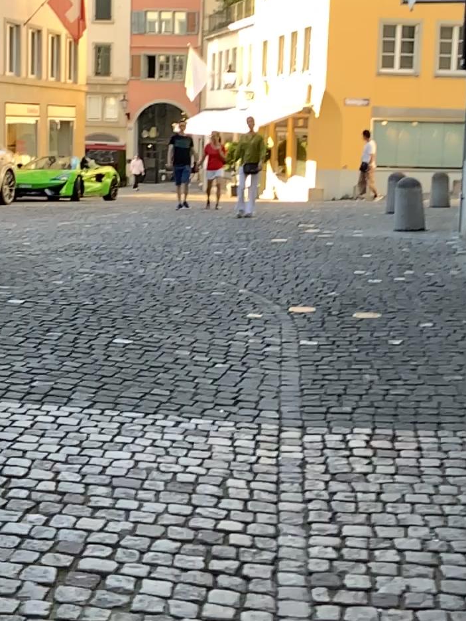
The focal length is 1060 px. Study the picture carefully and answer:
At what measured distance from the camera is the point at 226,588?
10.1 feet

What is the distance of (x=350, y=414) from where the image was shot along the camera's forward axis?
486cm

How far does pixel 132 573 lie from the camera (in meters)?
3.12

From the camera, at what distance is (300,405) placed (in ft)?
16.5

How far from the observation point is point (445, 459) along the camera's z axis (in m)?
4.24

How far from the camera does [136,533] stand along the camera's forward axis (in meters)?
3.41

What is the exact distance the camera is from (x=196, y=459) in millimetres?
4198

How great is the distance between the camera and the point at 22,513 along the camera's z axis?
11.4ft
